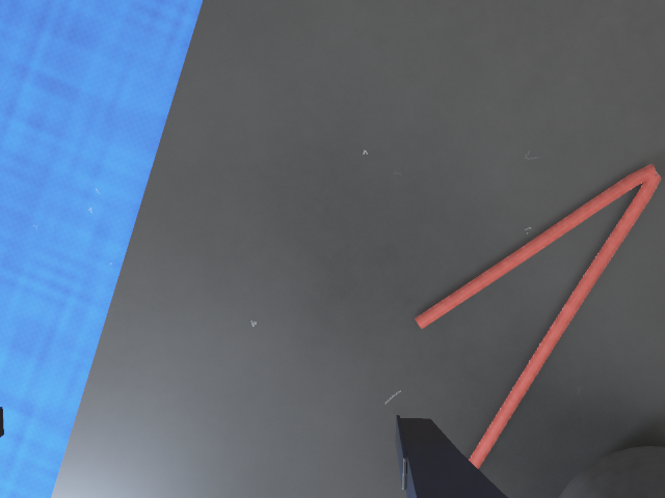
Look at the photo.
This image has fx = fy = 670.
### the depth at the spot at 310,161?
It's about 25.2 cm away.

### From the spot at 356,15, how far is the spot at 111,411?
Approximately 18.0 cm.

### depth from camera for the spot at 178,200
Estimated at 25.6 cm.

